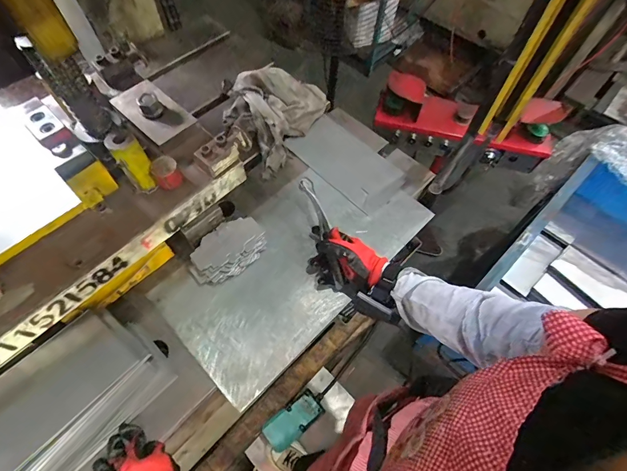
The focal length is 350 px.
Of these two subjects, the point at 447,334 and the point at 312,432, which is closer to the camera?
the point at 447,334

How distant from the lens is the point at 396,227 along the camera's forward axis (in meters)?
0.697

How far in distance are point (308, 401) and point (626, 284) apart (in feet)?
4.204

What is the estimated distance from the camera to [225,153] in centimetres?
57.0

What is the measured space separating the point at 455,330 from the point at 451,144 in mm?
918

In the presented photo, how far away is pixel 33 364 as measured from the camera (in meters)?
0.524

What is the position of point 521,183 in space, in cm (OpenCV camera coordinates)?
(82.8, -20.8, 140.3)

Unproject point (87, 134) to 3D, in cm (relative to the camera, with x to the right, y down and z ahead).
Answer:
(-35.8, -16.1, 55.9)

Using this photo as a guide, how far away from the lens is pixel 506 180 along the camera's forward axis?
1396 millimetres

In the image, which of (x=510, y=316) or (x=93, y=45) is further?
(x=93, y=45)

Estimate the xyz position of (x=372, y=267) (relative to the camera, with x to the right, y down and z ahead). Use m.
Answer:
(0.094, 0.051, 0.564)

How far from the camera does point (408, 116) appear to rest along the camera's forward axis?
1186 mm

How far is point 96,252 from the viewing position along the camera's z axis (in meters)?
0.518

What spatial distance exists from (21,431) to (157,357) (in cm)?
19.0

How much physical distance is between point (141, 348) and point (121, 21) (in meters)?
0.827

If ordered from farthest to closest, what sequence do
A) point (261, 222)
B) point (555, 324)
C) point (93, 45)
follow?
point (93, 45)
point (261, 222)
point (555, 324)

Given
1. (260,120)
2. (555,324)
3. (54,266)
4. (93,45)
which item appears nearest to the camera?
(555,324)

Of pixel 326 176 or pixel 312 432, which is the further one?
pixel 312 432

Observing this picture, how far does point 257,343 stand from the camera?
0.580m

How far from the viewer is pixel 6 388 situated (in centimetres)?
49.9

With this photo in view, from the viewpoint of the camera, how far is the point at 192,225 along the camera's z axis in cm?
59.8

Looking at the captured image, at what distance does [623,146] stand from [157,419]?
1.619 m

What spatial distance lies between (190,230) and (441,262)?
5.269ft
